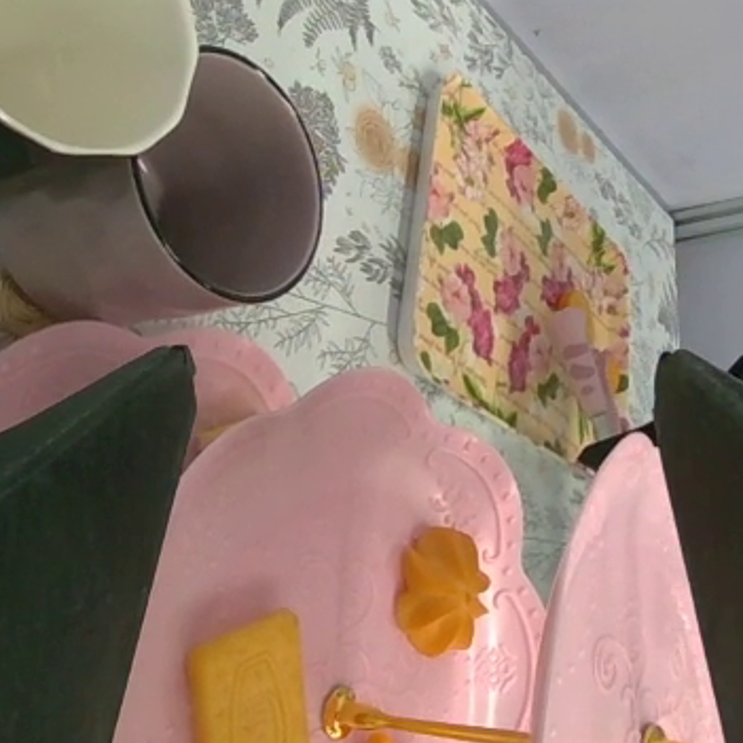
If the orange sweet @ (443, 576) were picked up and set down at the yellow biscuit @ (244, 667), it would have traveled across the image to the left.
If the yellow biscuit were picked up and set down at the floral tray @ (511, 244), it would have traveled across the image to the right.
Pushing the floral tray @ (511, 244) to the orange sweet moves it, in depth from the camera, closer
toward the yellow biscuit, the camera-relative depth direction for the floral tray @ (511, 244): closer
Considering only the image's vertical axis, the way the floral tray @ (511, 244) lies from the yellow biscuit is up.
